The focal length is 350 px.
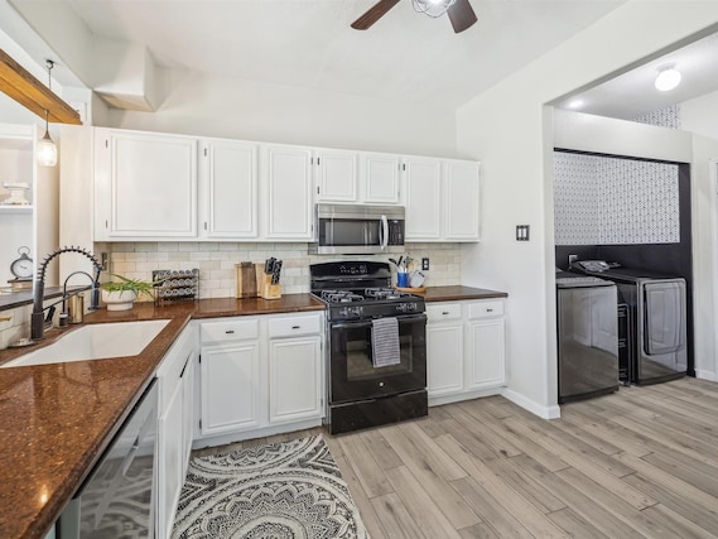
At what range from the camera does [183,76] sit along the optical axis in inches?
109

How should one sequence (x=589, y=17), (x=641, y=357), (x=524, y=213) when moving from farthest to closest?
1. (x=641, y=357)
2. (x=524, y=213)
3. (x=589, y=17)

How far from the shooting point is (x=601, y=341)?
315 centimetres

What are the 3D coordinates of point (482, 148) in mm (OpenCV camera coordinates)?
(1161, -1147, 3365)

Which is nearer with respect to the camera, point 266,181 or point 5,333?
point 5,333

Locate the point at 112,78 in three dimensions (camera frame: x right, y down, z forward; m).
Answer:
(-1.69, -1.31, 2.32)

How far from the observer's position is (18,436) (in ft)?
2.43

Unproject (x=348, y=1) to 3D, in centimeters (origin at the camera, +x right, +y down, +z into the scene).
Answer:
(-6, -156, 203)

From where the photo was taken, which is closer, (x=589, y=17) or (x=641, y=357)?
(x=589, y=17)

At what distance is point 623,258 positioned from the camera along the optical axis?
411 centimetres

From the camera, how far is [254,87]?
298 cm

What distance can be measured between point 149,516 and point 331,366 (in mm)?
1401

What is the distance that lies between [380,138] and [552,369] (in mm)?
2494

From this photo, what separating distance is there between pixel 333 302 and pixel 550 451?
5.60ft

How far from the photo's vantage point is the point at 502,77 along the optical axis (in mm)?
3045

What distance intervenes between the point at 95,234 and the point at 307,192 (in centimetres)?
150

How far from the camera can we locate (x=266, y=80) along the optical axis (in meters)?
2.96

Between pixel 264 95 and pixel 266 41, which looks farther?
pixel 264 95

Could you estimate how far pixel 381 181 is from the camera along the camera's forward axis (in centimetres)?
302

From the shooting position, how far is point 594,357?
311 cm

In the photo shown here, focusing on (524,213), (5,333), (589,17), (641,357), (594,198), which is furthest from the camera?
(594,198)

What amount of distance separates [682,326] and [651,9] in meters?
3.03

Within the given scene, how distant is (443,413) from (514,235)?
1.58 m
